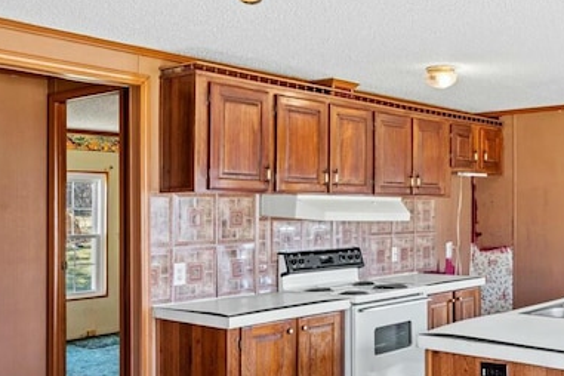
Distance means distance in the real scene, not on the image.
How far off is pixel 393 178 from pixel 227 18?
2.08m

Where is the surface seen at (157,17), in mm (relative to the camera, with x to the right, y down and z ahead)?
(-521, -722, 2989)

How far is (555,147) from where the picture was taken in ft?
17.7

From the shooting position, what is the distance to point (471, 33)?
3.13 m

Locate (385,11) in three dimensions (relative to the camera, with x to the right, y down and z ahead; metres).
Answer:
(0.43, -0.73, 2.82)

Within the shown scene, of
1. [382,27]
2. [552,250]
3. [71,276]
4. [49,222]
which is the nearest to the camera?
[382,27]

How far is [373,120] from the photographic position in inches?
179

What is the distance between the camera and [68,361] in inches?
247

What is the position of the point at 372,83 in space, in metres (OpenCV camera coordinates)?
(0.60, -0.69, 4.49)

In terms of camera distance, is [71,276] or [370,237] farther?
[71,276]

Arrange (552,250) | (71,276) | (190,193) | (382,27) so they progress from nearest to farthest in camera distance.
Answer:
(382,27) < (190,193) < (552,250) < (71,276)

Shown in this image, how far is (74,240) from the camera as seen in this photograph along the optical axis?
7468 millimetres

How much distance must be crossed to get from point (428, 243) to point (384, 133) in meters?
1.29

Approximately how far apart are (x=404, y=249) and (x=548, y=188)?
1.33 metres

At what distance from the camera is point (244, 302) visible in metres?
3.68

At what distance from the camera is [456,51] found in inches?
137

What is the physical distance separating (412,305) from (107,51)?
2295 mm

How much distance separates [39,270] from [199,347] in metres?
1.44

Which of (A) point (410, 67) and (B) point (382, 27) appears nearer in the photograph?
(B) point (382, 27)

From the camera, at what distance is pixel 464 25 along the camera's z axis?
300 cm

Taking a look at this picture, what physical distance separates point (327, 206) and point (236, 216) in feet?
1.89

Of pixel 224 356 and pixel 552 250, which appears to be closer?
pixel 224 356

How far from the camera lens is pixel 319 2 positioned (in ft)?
8.94
